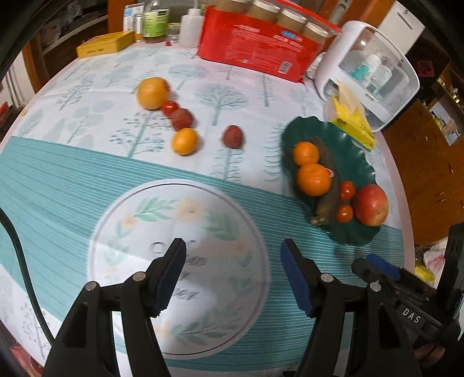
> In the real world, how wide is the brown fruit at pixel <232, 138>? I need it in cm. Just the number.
2.7
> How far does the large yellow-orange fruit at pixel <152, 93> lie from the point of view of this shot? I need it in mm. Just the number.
205
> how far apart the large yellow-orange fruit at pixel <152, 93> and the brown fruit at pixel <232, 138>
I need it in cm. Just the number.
13.5
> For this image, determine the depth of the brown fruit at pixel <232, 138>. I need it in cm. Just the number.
22.0
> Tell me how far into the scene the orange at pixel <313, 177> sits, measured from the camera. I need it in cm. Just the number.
20.3
